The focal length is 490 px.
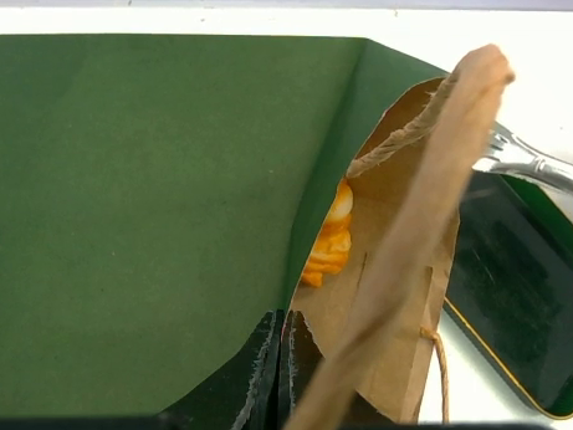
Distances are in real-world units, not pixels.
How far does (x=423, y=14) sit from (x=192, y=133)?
19.16 inches

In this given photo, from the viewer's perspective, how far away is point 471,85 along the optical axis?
0.357ft

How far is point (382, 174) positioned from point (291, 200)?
0.219 feet

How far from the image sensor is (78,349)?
18.3cm

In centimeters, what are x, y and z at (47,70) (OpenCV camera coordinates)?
(-10.2, -6.2, 21.6)

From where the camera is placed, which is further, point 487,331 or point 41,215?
point 487,331

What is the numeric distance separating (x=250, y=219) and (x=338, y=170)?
0.133 ft

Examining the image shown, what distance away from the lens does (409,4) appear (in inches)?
23.37

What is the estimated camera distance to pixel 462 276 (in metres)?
0.43

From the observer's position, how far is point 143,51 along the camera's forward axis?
213 millimetres

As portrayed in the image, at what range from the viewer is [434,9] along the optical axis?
0.60 m

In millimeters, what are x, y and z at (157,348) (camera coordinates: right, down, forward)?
(-47, 49, 179)

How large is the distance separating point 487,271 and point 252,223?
0.33 metres

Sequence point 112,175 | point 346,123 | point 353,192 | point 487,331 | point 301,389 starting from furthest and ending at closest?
point 487,331, point 353,192, point 112,175, point 346,123, point 301,389

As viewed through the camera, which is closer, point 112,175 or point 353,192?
point 112,175

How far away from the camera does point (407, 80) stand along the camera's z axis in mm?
164

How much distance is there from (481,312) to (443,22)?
14.41 inches

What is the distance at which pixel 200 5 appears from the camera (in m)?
0.50

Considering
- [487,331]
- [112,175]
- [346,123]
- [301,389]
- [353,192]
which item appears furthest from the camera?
[487,331]

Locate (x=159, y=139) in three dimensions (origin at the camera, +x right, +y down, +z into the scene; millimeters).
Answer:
(-51, -30, 200)

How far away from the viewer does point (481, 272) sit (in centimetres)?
43.4

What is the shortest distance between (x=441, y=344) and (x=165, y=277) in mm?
281
